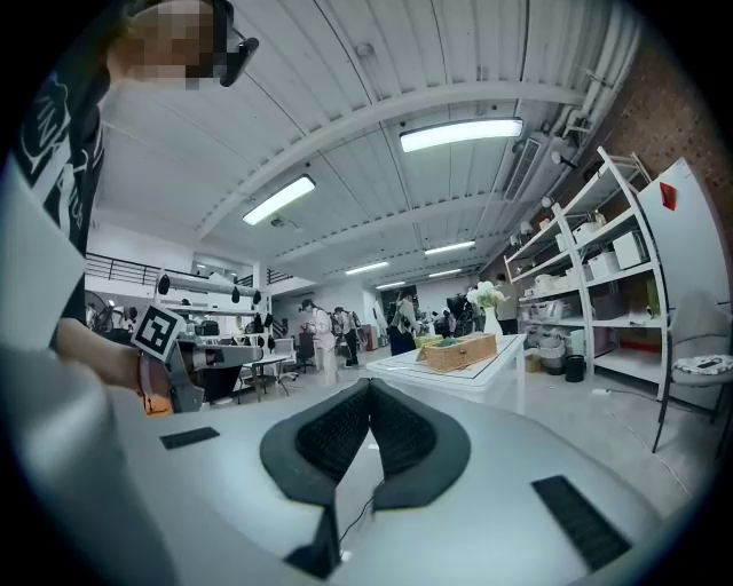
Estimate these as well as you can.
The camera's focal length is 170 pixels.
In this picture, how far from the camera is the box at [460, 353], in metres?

I'd say 0.585 m.

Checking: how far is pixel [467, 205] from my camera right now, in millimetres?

About 2630 mm.

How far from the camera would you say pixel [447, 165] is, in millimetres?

Approximately 1953 mm.

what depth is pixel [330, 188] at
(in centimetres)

223.6 cm, roughly.

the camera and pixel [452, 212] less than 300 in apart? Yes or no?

yes

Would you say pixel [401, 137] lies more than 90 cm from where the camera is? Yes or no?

yes

